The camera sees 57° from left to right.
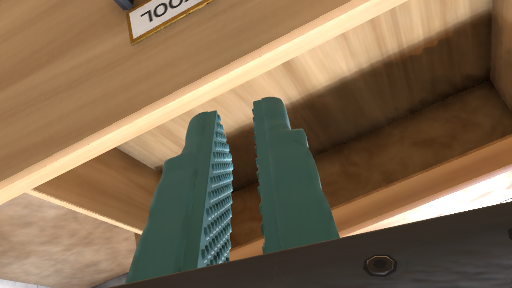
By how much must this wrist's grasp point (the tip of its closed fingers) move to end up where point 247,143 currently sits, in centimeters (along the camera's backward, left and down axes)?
(-46.0, 0.6, 0.4)

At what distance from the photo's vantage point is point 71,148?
27.5cm

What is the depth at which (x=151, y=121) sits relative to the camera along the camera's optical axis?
0.885ft

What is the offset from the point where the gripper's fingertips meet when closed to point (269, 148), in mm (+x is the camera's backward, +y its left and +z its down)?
(49, -9, 6)

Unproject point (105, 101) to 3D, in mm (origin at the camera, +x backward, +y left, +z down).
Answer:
(-277, 88, -25)

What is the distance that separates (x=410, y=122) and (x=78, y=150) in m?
0.529

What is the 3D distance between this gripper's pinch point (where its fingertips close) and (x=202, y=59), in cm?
8.7

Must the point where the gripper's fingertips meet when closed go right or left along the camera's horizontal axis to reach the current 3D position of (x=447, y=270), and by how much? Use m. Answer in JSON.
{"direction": "right", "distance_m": 0.031}

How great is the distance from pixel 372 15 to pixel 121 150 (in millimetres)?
414

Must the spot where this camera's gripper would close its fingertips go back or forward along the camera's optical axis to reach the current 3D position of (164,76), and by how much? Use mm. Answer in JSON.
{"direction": "forward", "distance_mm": 80}

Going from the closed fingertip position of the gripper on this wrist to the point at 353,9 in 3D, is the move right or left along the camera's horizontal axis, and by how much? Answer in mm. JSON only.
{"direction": "right", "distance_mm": 54}

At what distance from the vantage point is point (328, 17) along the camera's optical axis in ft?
0.777

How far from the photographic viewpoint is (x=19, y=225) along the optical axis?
210.3cm

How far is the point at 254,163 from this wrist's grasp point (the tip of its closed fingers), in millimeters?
515

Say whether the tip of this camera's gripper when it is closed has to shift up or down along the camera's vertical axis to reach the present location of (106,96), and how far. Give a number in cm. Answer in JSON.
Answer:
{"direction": "up", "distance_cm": 2.4}

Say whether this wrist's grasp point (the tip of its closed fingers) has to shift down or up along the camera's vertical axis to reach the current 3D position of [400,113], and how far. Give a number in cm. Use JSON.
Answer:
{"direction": "up", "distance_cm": 4.0}

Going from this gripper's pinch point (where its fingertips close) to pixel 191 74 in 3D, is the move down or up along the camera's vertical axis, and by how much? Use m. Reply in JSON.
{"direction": "up", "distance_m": 0.033}

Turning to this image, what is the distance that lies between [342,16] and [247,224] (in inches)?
20.99

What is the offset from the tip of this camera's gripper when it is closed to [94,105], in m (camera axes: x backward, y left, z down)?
(-0.094, 0.090, -0.018)

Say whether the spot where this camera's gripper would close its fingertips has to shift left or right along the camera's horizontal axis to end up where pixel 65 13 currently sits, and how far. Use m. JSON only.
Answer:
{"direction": "left", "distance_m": 0.126}
